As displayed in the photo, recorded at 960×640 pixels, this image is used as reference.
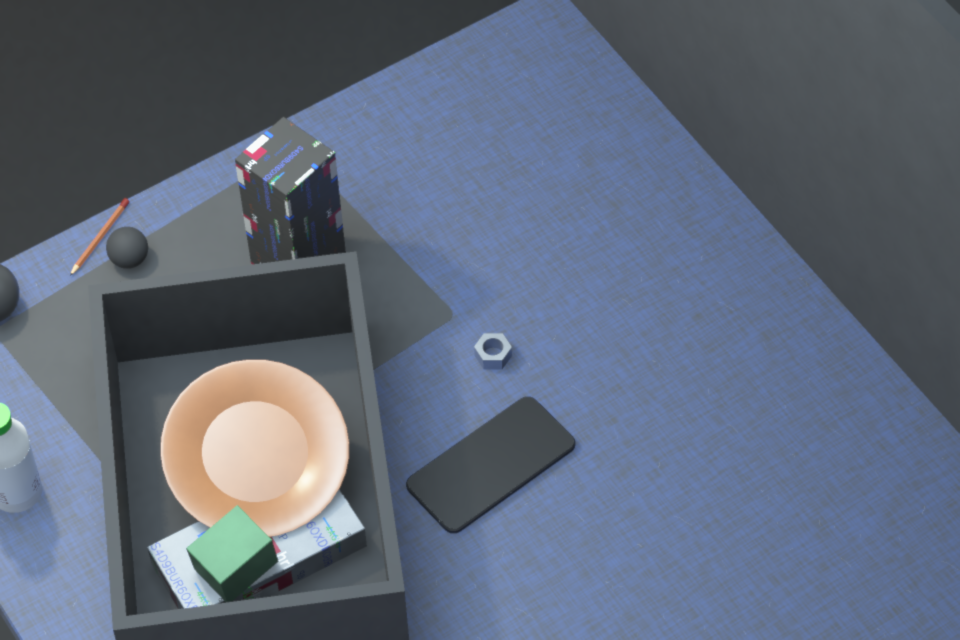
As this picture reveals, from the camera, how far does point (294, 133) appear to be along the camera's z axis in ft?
8.79

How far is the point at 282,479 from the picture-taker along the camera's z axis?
262.3cm

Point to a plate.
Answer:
(255, 445)

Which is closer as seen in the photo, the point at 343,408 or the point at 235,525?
the point at 235,525

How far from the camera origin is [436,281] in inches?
110.57

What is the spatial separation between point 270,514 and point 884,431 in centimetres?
60.1

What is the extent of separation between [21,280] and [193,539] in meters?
0.39

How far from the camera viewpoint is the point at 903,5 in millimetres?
2385

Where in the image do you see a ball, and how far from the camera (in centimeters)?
[127,247], 279.4 centimeters

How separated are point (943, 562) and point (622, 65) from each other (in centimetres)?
67.8

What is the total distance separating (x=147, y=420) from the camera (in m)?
2.72

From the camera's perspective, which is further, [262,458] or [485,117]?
[485,117]

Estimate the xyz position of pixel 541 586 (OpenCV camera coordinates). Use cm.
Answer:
(5.8, 25.0, 260.3)

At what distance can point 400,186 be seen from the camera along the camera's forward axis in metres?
2.88

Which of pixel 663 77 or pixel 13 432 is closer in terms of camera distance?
pixel 13 432

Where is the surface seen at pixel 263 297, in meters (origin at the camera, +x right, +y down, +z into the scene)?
(-0.211, -0.022, 2.702)

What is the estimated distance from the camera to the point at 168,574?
2.58 metres

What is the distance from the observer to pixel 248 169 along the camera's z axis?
2.66m

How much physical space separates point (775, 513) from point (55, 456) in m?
0.70
